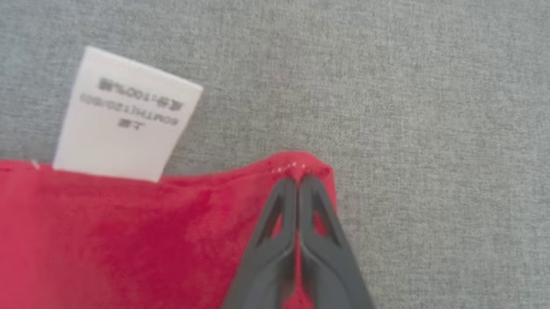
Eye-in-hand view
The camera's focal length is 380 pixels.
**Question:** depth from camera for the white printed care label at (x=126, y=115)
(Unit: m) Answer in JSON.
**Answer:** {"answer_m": 0.097}

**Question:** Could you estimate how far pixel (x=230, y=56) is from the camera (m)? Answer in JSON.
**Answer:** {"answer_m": 0.135}

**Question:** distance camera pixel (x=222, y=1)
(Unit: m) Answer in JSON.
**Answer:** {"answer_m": 0.141}

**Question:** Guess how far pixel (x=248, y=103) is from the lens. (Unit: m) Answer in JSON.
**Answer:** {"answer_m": 0.130}

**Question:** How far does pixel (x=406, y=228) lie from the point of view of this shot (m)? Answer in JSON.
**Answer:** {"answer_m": 0.125}

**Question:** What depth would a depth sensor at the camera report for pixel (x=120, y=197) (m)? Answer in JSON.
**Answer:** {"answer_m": 0.118}

